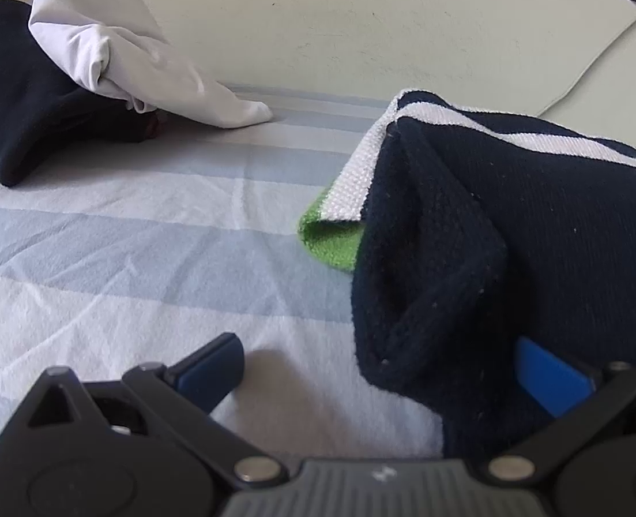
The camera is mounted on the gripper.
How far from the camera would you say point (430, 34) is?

491 millimeters.

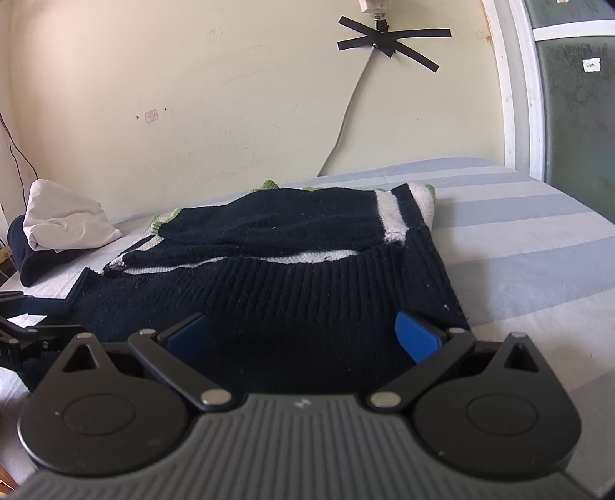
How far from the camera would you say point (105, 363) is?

64 millimeters.

